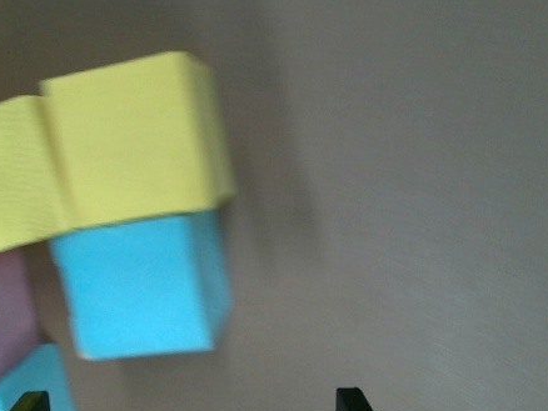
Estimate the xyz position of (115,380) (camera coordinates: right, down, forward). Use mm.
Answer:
(-91, 101, 269)

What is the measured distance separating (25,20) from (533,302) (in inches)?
11.73

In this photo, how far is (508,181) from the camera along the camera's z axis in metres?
0.243

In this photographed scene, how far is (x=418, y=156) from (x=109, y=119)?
5.76 inches

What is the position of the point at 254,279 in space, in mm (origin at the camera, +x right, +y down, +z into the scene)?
(-11, 39, 256)

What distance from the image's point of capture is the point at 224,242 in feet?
0.835

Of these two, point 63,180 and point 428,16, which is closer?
point 63,180

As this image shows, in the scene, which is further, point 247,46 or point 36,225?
point 247,46

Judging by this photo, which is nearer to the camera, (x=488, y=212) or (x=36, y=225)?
(x=36, y=225)

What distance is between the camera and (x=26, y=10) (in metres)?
0.246

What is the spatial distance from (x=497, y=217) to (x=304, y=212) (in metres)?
0.093

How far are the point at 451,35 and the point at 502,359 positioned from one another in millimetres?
162

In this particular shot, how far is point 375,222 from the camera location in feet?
0.816

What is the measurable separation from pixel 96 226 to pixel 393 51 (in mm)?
159

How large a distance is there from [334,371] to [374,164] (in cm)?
11.1

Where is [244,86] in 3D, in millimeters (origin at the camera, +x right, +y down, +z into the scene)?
(-15, -59, 244)

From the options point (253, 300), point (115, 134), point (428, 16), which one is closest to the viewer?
point (115, 134)

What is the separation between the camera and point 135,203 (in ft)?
0.631

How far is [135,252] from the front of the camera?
0.197m

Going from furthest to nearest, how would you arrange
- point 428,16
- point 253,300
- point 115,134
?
point 253,300 → point 428,16 → point 115,134

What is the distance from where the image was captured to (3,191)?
0.631 ft

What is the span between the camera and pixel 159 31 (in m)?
0.243

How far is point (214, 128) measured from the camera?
0.233 metres
